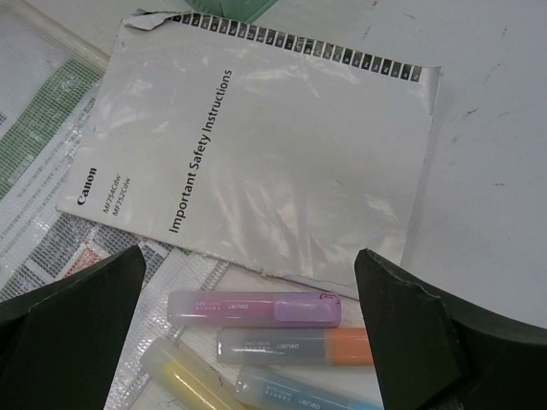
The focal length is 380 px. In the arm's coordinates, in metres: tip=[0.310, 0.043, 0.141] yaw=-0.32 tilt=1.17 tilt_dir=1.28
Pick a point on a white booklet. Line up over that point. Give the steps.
White booklet: at (274, 163)
Spot straight below the gripper: (268, 286)
Offset right in the picture ≈ 0.006 m
Offset up in the picture ≈ 0.088 m
Picture right, in the arm's axes = (cos(yaw), sin(yaw)) = (cos(-0.32), sin(-0.32)) = (0.949, -0.315)
Picture up, in the arm's axes = (-sin(yaw), cos(yaw)) = (0.315, 0.949)
Move = offset right * picture right + offset up * picture up = 0.006 * (0.949, -0.315) + 0.088 * (0.315, 0.949) = (0.033, 0.082) m
New position = tip + move = (0.310, 0.043) + (0.033, 0.082) = (0.343, 0.125) m
Distance to move = sqrt(0.033^2 + 0.082^2) = 0.088 m
Lined up already (within 0.02 m)? 0.088 >= 0.02, so no
